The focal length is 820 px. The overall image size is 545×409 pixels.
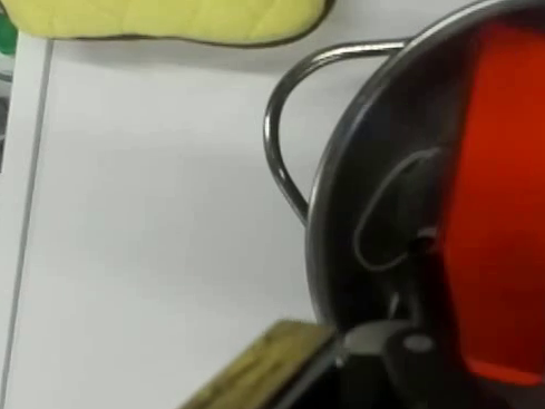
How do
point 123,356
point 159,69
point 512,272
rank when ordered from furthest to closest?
1. point 123,356
2. point 159,69
3. point 512,272

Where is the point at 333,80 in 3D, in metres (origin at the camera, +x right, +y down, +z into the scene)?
(0.018, -0.036, 0.239)

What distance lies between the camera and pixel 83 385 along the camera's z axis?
0.908ft

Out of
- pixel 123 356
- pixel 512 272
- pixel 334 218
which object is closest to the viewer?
pixel 512 272

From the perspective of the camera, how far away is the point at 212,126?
24.9 centimetres

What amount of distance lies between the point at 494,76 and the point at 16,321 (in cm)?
17.3

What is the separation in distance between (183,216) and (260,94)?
0.046 meters

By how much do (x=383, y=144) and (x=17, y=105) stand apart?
0.379ft

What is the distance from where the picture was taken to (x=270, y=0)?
7.57 inches

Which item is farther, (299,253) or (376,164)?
(299,253)

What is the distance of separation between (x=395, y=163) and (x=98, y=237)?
0.338ft

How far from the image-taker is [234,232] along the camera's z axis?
258 mm

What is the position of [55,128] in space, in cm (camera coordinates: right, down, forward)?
(-6.4, -2.2, 25.6)

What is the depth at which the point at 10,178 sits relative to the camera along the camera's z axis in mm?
259

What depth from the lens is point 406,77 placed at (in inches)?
7.37

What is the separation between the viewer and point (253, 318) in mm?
265

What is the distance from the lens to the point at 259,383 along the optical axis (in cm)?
11.7

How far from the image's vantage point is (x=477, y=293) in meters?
0.169

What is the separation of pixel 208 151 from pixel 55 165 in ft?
0.153

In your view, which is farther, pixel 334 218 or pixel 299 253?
pixel 299 253

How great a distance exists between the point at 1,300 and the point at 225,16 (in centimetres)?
12.7

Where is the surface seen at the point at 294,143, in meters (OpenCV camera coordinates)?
(0.007, -0.018, 0.247)

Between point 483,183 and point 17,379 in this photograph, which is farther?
point 17,379
